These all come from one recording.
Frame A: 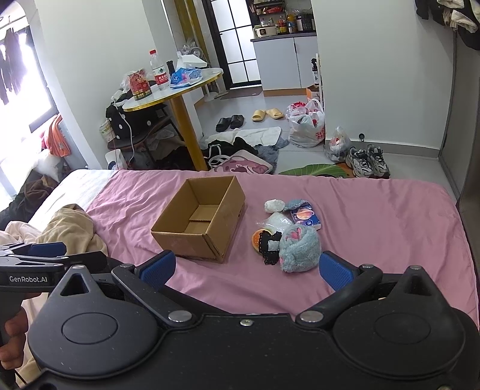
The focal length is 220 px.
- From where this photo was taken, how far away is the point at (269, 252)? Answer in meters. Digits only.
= 0.45
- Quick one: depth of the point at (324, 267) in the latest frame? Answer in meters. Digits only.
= 0.12
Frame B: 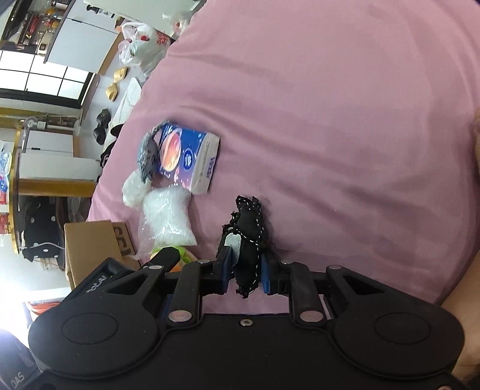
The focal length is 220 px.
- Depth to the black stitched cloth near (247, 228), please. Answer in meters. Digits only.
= 0.14
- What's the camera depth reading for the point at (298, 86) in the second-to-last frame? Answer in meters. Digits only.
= 2.38
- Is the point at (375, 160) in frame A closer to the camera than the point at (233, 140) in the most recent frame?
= no
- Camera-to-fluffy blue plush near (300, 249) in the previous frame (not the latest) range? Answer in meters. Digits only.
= 0.40
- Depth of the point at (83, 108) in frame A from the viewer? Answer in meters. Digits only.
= 1.25
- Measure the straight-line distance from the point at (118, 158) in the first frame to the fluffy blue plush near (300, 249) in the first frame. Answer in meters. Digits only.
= 1.42
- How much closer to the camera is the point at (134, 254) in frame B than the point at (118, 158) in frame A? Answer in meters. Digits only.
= 1.08
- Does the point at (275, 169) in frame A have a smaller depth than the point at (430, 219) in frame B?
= no
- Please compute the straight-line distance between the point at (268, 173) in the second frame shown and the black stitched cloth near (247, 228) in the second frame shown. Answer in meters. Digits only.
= 0.05
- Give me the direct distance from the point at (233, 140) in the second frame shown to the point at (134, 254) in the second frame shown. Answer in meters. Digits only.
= 0.21
